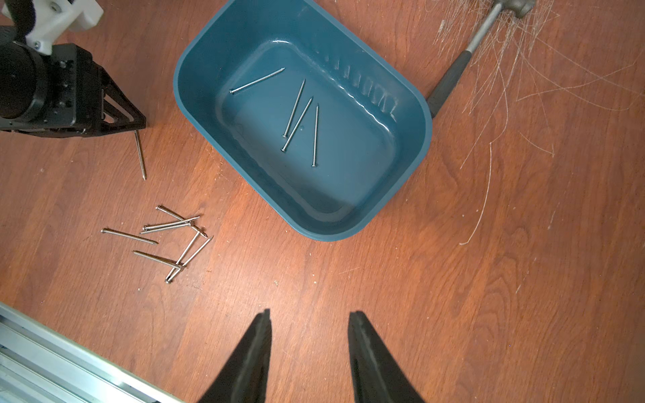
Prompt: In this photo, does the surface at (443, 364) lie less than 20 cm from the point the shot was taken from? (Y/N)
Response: N.

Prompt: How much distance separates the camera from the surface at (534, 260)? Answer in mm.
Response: 243

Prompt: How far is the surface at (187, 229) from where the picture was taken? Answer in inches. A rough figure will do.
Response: 11

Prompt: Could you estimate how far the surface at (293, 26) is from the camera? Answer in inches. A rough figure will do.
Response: 10

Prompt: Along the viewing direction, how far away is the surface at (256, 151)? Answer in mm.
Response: 274

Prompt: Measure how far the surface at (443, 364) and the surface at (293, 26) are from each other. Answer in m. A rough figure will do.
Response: 0.39

